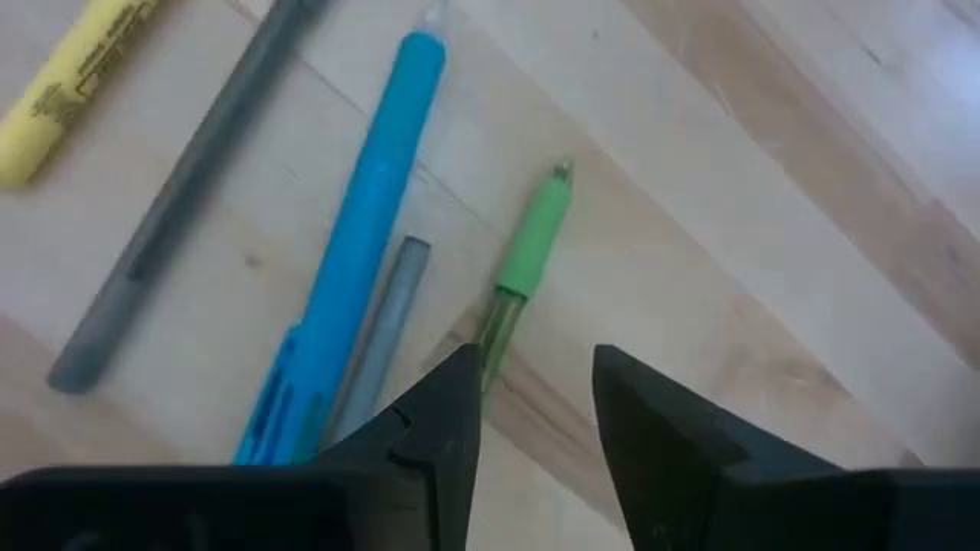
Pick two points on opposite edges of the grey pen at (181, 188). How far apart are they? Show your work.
Actual size ≈ 1.0 cm
Edges: (167, 179), (204, 202)
Size in the image = sqrt((204 - 167)^2 + (202 - 179)^2) = 44 px
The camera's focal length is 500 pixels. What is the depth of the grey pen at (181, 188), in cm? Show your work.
Distance from the camera = focal length * actual size / size in the image = 500 * 1.0 / 44 = 11.4 cm
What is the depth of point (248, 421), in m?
0.12
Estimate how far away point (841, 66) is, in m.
0.18
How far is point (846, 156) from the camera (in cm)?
18.1
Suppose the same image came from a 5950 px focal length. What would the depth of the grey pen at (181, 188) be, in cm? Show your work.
Distance from the camera = focal length * actual size / size in the image = 5950 * 1.0 / 44 = 135.2 cm
